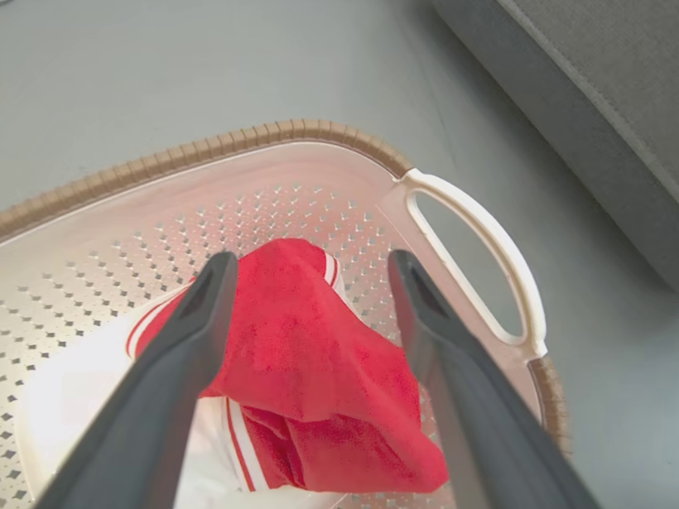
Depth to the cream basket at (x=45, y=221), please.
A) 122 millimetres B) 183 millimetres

B

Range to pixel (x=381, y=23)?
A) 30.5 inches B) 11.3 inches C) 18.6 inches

C

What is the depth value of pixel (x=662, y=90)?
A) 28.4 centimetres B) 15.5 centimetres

A

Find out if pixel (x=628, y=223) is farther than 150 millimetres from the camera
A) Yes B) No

A

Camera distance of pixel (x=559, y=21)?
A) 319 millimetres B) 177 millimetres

A

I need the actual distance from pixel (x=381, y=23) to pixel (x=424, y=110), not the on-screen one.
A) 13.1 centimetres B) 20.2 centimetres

A

